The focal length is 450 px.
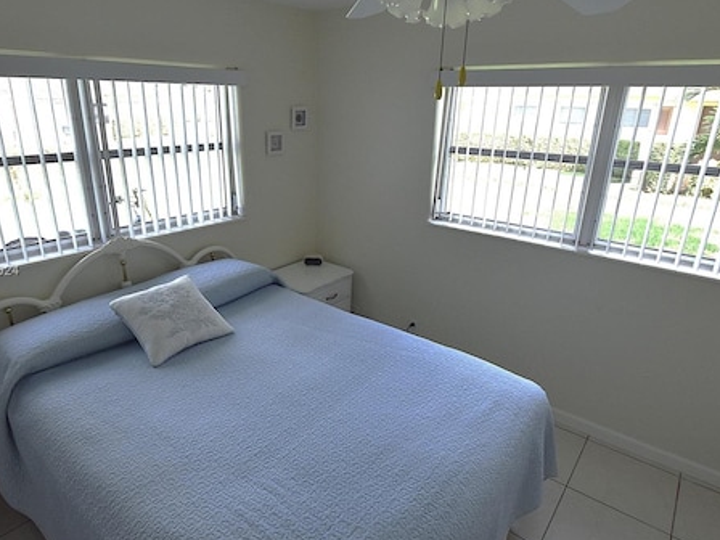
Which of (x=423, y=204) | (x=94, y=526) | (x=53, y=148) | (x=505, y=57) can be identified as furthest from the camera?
(x=423, y=204)

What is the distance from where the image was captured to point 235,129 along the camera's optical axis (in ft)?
9.02

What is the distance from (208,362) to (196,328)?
0.68 feet

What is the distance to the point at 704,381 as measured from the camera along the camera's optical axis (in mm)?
2275

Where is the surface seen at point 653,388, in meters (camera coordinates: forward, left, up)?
(2.40, -1.47, -0.60)

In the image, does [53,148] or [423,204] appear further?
[423,204]

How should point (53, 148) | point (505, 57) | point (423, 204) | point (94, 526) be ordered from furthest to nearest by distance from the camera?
point (423, 204) → point (505, 57) → point (53, 148) → point (94, 526)

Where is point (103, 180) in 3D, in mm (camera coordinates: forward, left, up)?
(2197, 1298, 449)

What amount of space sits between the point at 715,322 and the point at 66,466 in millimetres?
2698

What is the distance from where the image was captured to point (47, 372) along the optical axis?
1.73 m

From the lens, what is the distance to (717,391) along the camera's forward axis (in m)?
2.26

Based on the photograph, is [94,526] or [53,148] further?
[53,148]

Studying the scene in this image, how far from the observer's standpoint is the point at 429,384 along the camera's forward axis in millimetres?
1815

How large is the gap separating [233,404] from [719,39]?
94.0 inches

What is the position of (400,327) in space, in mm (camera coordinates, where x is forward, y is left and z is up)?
(3255, -279, -408)

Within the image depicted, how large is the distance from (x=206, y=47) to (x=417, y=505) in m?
2.45

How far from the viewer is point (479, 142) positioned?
2.68 m

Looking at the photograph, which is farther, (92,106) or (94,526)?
(92,106)

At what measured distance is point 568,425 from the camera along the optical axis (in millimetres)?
2695

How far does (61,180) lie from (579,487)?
2909 millimetres

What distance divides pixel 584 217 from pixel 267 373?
1789 millimetres

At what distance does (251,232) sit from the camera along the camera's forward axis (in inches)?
118

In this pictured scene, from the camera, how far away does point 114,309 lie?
1978mm
